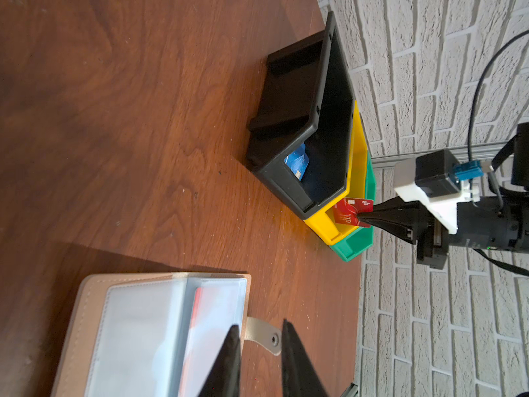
How far does the thin red plastic credit card at pixel [349, 213] sit to either side of the jaws?
A) left 14 cm B) right 14 cm
Answer:
B)
remaining end effector advance to the thin red plastic credit card at pixel [349, 213]?
A) 17 cm B) 25 cm C) 11 cm D) 7 cm
Answer:
B)
